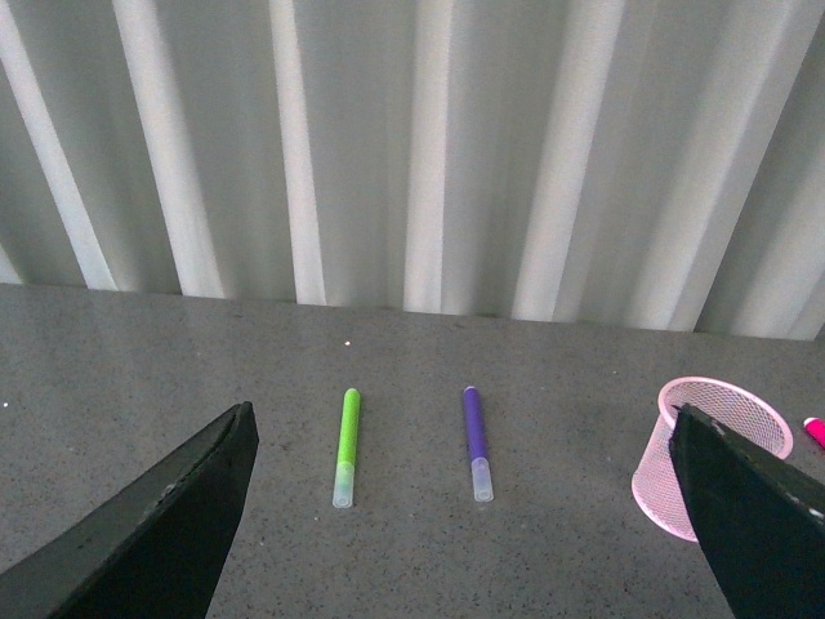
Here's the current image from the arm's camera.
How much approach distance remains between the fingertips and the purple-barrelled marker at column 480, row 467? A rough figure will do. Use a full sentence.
The forward distance from the fingertips along the gripper's axis to the purple-barrelled marker at column 480, row 467 is 0.24 m.
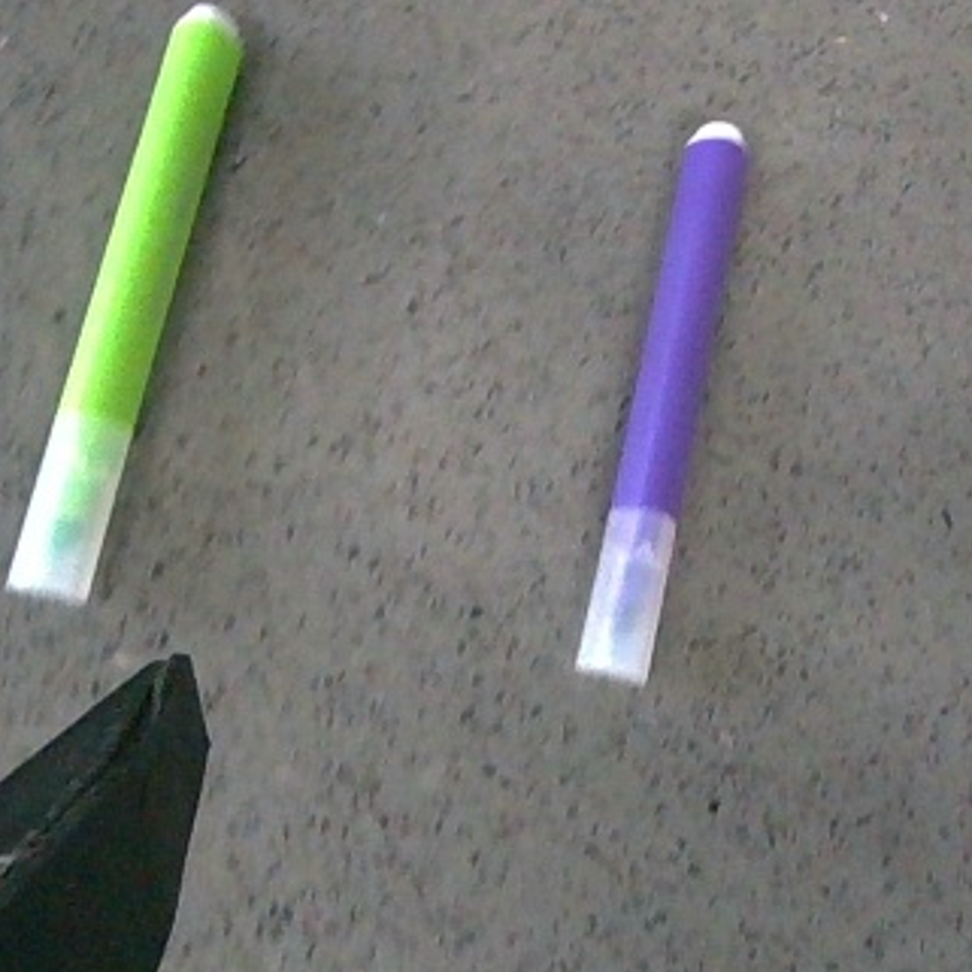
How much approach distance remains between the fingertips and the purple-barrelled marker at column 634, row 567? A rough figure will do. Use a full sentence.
The forward distance from the fingertips along the gripper's axis to the purple-barrelled marker at column 634, row 567 is 0.13 m.
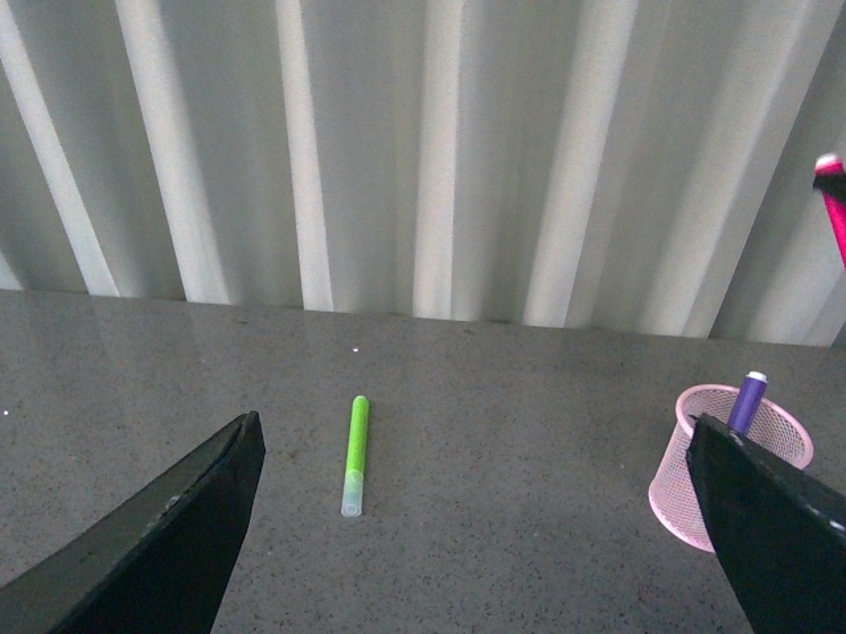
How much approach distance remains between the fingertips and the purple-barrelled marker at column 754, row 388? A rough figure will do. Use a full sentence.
The forward distance from the fingertips along the gripper's axis to the purple-barrelled marker at column 754, row 388 is 0.24 m.
